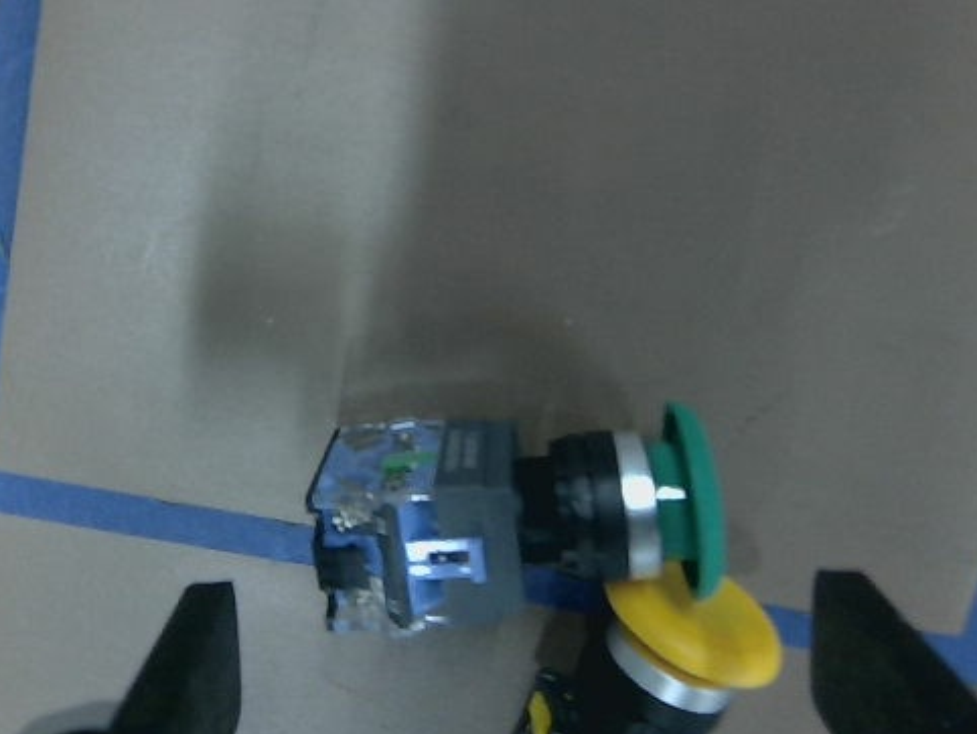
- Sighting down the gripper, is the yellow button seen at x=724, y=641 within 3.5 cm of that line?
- no
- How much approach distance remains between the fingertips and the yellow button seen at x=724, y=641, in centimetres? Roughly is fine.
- Around 3 cm forward.
